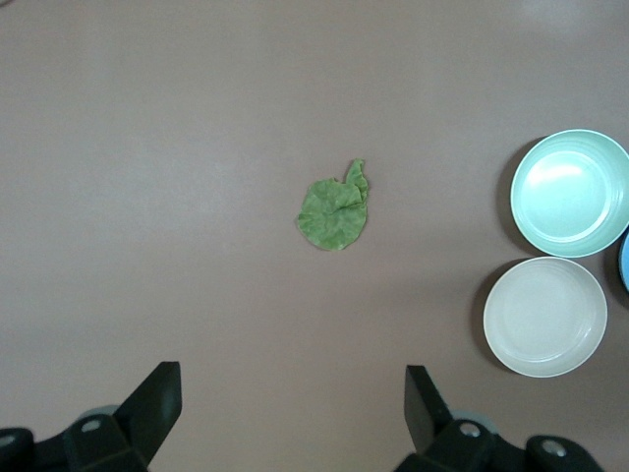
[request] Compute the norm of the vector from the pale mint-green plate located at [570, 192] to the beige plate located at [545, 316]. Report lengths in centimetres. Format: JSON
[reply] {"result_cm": 20.4}
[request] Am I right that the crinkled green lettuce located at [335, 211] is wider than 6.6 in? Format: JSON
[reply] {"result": false}
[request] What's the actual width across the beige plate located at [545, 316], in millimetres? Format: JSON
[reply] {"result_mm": 197}
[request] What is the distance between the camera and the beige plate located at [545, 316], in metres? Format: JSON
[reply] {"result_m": 0.620}
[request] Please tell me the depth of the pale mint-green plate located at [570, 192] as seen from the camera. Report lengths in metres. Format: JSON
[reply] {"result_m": 0.606}
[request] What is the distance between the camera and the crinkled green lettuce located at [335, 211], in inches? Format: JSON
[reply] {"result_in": 23.8}
